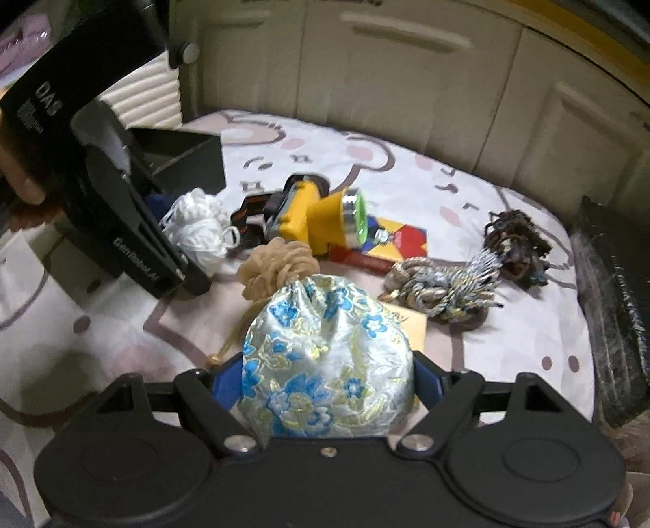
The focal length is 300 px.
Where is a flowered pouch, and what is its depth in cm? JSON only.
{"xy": [328, 358], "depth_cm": 11.6}
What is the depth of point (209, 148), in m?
0.282
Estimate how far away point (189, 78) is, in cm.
53.4
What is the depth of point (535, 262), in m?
0.276
